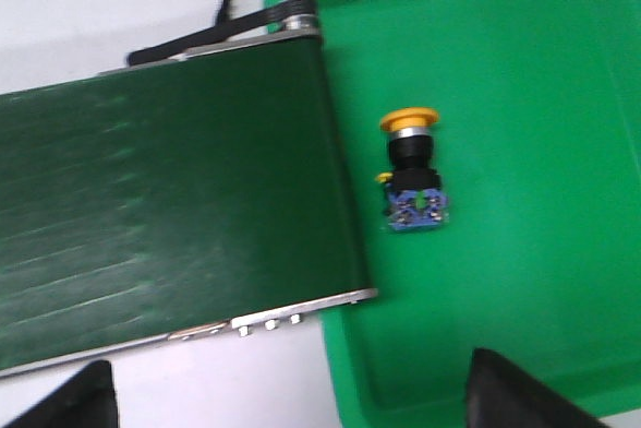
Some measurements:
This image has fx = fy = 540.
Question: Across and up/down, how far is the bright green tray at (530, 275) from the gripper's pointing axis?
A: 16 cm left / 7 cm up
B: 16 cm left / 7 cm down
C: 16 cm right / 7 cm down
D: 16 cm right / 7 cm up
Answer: C: 16 cm right / 7 cm down

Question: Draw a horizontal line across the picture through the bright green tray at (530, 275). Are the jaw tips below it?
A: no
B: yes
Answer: B: yes

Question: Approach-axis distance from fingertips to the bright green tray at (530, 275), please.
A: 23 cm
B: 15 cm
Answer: A: 23 cm

